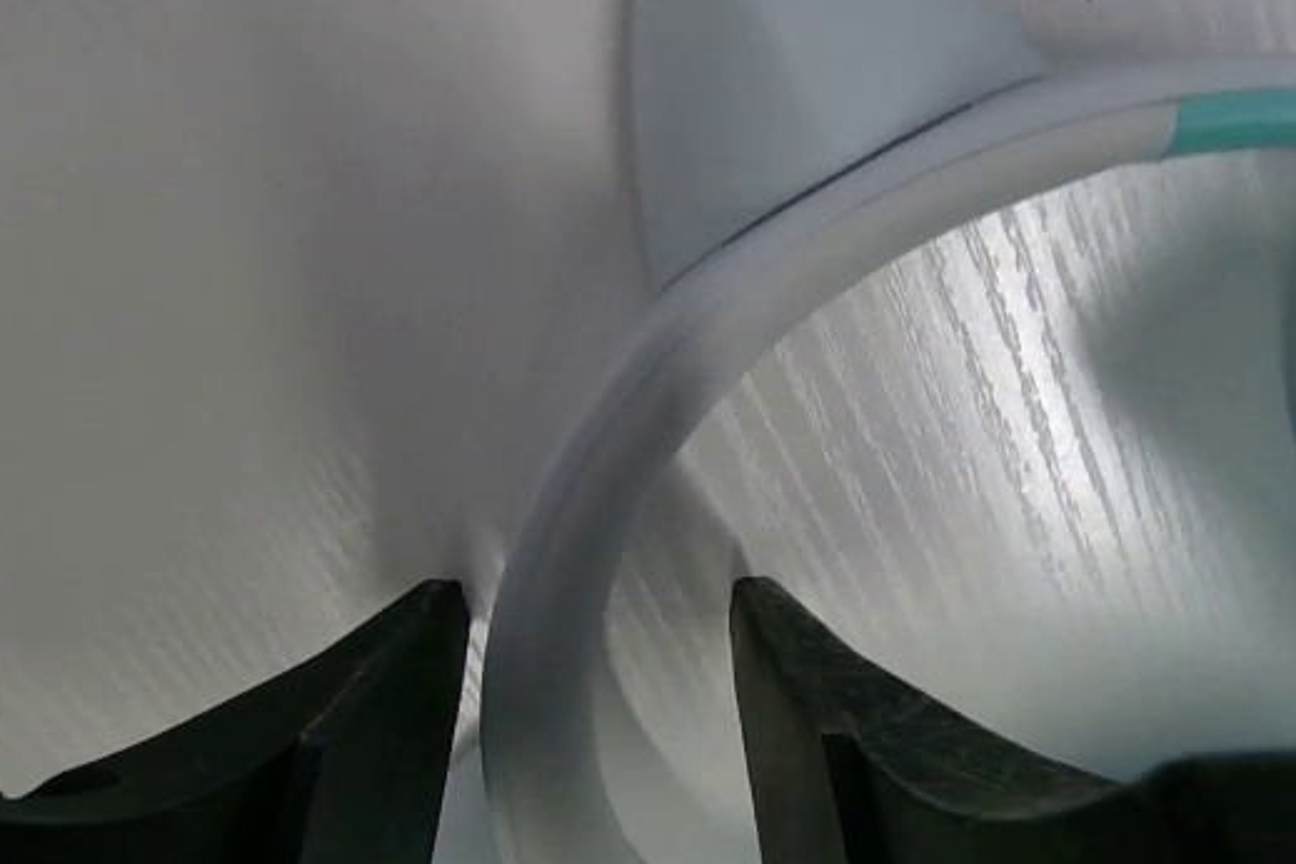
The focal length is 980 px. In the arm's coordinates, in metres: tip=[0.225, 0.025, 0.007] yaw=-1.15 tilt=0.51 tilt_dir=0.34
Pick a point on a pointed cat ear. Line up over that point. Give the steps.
Pointed cat ear: pixel (802, 41)
Spot straight below the gripper: (590, 592)
Gap right in the image ~ 0.027 m
Gap up in the image ~ 0.077 m
Image right, in the arm's axes = (cos(yaw), sin(yaw)) = (cos(-1.15), sin(-1.15)) = (0.408, -0.913)
Image up, in the arm's axes = (-sin(yaw), cos(yaw)) = (0.913, 0.408)
Move = gap right * image right + gap up * image up = 0.027 * (0.408, -0.913) + 0.077 * (0.913, 0.408) = (0.081, 0.007) m
Target = tip + move = (0.225, 0.025) + (0.081, 0.007) = (0.306, 0.032) m
Distance to move = sqrt(0.081**2 + 0.007**2) = 0.081 m
Lined up to begin with (within 0.02 m)? 0.081 >= 0.02, so no
